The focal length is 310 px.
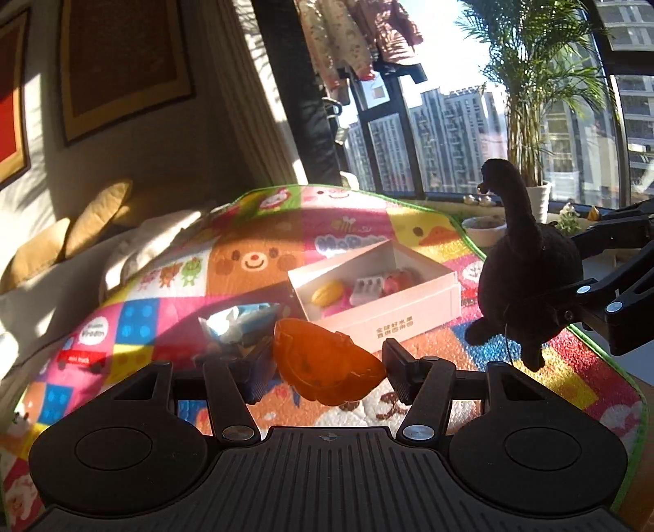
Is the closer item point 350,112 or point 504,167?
point 504,167

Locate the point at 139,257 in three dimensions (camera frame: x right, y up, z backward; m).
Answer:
(-0.586, 0.041, -0.821)

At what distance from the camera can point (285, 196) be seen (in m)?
0.74

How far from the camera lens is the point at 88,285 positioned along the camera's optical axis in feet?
2.93

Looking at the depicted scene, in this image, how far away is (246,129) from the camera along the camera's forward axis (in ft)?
3.32

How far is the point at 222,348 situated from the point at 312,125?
1.05 metres

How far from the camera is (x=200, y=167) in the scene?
1214 millimetres

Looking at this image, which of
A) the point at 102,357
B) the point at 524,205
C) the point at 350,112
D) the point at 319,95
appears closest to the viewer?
the point at 524,205

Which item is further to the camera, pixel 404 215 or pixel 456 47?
pixel 456 47

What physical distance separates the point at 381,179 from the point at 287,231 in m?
3.05

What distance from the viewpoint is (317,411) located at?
0.952ft

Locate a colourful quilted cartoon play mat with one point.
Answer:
[164, 311]

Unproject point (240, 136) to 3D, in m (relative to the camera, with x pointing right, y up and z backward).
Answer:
(-0.339, 0.514, -1.065)

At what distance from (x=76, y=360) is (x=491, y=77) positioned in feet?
7.42

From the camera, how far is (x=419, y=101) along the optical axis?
8.093 ft

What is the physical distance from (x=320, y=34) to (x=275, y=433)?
76.51 inches

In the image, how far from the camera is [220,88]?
99.5 centimetres

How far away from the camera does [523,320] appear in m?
0.13
